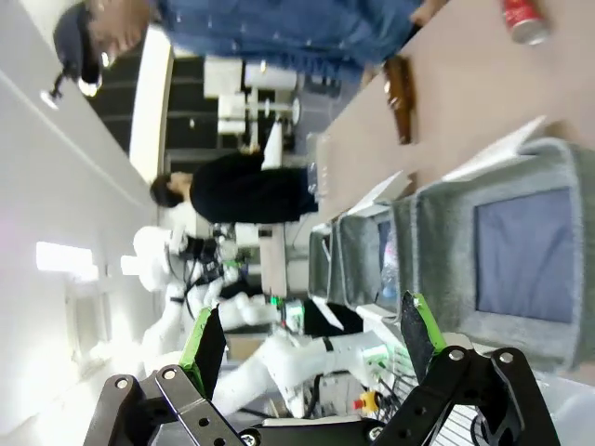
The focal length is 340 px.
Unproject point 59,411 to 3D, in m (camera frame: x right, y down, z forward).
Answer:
(-1.746, 1.341, 1.863)

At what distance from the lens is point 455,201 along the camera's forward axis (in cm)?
45.9

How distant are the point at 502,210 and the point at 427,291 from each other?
0.159m

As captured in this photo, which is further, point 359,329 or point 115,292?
point 115,292

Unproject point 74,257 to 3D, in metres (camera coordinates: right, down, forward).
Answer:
(-1.939, 0.219, 2.603)

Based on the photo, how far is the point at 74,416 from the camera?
2.040 meters

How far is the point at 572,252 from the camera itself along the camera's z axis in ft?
0.922

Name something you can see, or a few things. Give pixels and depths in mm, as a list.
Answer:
- red can (522,19): 278 mm
- CAN basket (437,251): 467 mm

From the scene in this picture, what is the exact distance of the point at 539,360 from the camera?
292 mm

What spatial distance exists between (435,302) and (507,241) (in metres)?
0.140

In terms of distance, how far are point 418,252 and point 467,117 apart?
22.8cm

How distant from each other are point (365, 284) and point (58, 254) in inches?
102.40

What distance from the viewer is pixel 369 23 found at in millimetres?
645

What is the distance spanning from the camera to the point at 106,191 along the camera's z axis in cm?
339.2

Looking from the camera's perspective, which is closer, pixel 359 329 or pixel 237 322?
pixel 359 329

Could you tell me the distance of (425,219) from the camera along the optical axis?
0.459m

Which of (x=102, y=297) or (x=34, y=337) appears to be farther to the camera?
(x=102, y=297)

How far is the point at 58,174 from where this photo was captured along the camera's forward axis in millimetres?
2362
